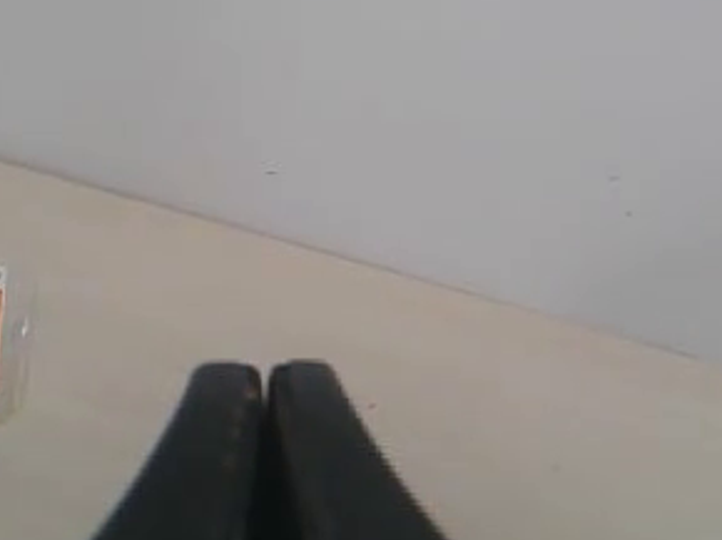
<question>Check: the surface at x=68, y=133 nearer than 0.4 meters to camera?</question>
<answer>no</answer>
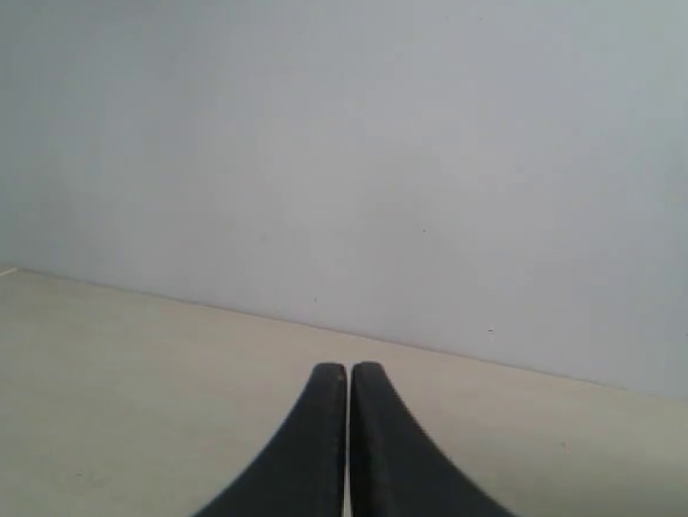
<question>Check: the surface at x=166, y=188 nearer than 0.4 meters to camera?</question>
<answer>no</answer>
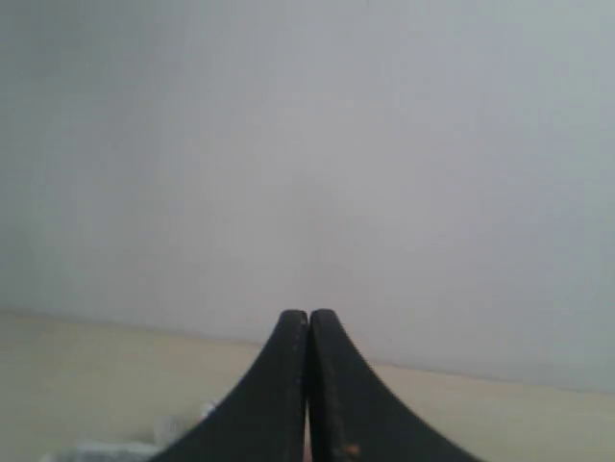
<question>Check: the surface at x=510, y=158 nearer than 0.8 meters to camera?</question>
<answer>yes</answer>
